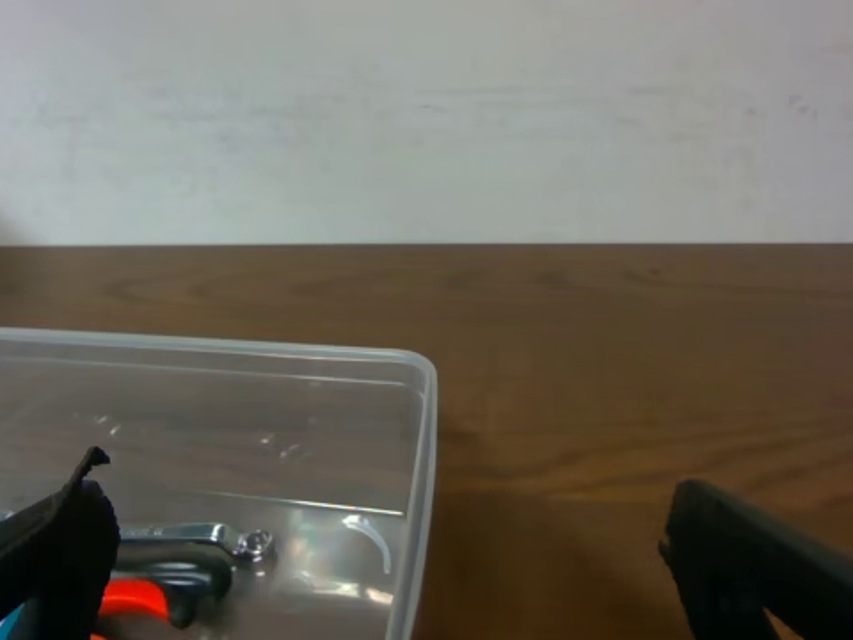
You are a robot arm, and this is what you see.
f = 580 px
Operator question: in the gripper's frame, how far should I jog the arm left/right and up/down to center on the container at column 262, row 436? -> Go 66 mm to the left and 112 mm down.
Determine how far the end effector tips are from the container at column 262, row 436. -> Distance is 222 mm.
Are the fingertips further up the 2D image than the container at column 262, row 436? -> No.
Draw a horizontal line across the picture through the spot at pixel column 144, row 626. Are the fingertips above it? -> Yes.
